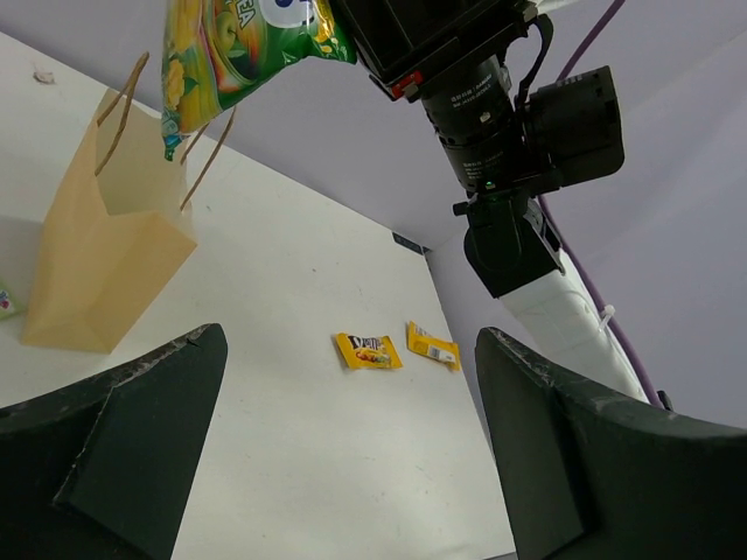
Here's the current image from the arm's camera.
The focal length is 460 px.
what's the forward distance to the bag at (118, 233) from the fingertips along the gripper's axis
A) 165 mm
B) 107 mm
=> A
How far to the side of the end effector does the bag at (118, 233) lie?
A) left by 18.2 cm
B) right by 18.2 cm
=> A
